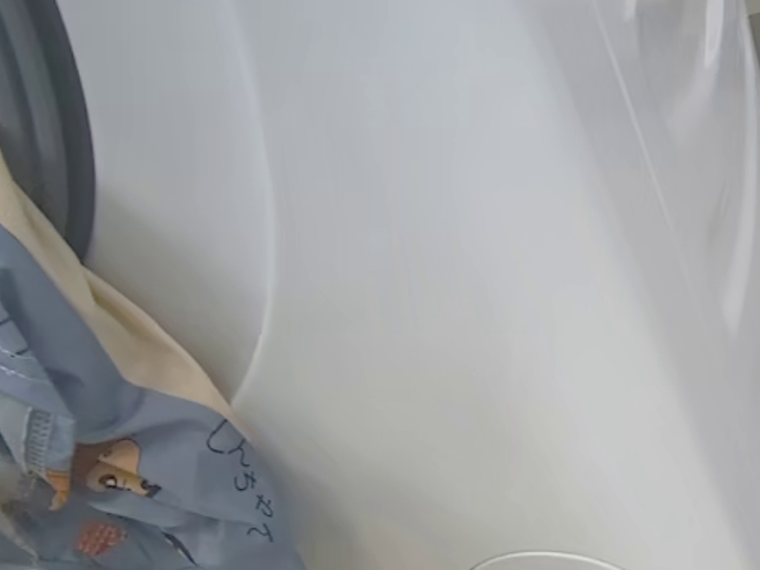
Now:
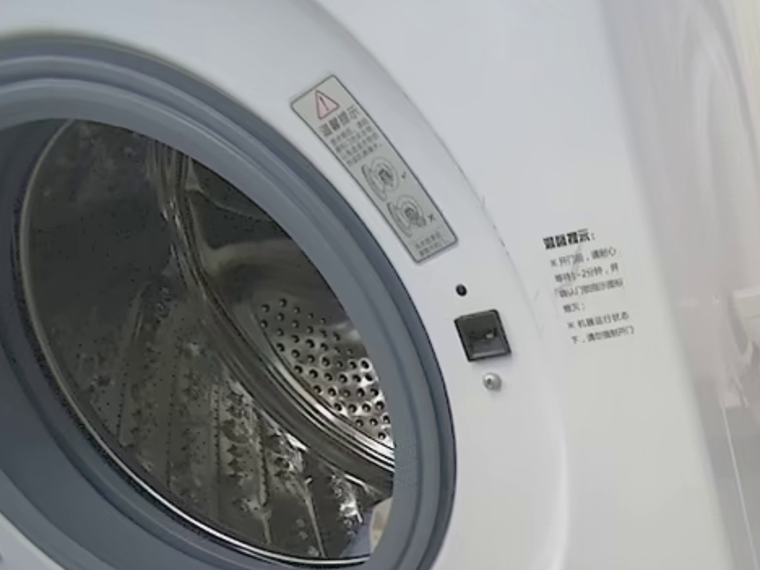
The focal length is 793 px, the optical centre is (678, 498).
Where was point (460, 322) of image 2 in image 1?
out of view
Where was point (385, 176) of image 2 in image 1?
out of view
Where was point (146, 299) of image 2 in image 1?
out of view
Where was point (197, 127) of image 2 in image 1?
out of view
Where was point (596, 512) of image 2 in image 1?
[268, 7]
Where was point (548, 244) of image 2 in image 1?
out of view
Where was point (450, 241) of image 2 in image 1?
out of view
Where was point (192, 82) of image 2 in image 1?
out of view
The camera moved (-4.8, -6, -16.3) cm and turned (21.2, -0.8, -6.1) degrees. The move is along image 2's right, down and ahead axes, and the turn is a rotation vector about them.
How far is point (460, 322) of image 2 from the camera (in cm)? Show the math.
Match in image 1: out of view, so can't triangulate
Depth ≈ 36.4 cm
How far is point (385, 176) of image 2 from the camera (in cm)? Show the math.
Match in image 1: out of view, so can't triangulate
Depth ≈ 33.6 cm
